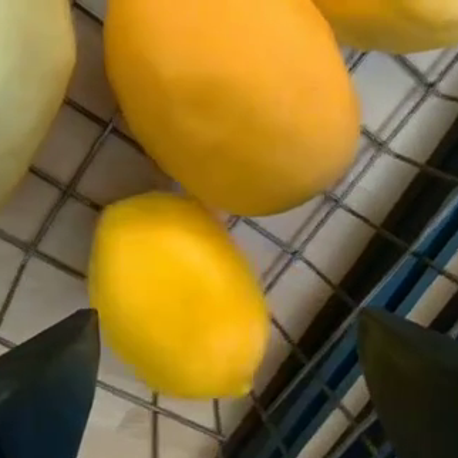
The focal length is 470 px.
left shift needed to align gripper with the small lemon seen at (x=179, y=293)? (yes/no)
yes
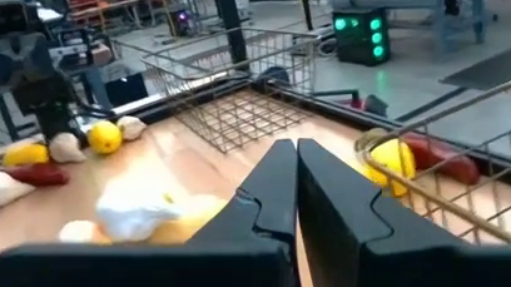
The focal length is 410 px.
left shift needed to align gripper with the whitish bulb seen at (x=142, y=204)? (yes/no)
yes
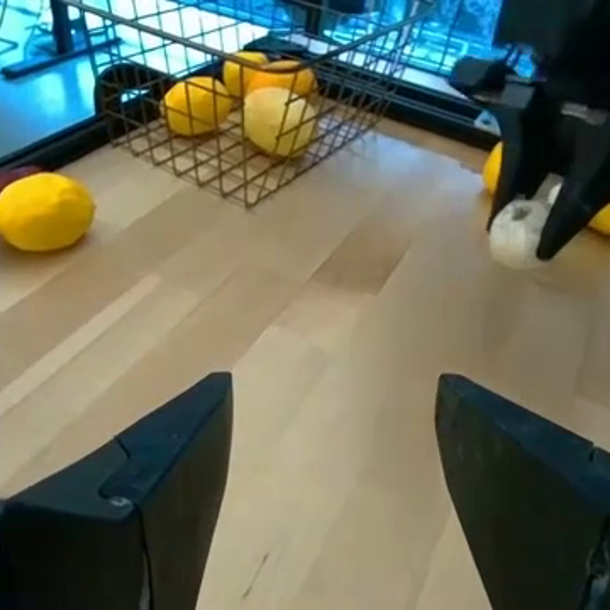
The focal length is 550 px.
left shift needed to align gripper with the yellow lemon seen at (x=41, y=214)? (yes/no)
yes
